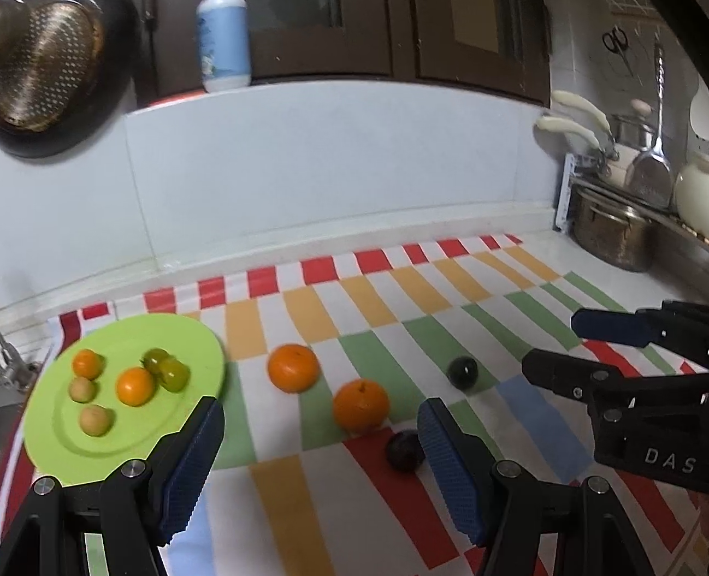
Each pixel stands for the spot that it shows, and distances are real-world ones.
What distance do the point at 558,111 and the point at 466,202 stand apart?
362 mm

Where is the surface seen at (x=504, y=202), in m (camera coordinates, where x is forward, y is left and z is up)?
(0.547, -0.270, 0.156)

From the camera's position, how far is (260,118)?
0.344 metres

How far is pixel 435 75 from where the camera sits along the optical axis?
18.00 inches

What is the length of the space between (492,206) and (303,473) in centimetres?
51.3

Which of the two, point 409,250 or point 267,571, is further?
point 409,250

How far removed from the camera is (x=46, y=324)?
310mm

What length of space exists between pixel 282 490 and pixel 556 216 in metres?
0.679

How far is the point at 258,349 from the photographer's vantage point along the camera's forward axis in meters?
0.309

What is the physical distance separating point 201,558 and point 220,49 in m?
0.467

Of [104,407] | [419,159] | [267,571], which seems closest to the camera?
[267,571]

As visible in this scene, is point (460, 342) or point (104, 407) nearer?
point (104, 407)

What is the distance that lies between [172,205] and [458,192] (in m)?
0.411

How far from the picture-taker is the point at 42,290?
0.307 m

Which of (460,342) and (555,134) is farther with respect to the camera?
(555,134)

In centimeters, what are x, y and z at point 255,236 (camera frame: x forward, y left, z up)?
(41.0, 12.4, 6.7)

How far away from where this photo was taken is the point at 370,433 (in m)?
0.227

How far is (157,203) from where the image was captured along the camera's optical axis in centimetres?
33.9

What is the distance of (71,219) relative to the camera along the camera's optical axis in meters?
0.294

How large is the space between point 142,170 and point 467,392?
16.01 inches

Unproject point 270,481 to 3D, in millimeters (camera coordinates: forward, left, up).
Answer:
(190, 54, -127)

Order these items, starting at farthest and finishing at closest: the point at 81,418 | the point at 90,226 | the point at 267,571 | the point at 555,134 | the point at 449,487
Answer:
1. the point at 555,134
2. the point at 90,226
3. the point at 81,418
4. the point at 267,571
5. the point at 449,487

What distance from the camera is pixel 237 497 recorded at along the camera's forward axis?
0.578ft
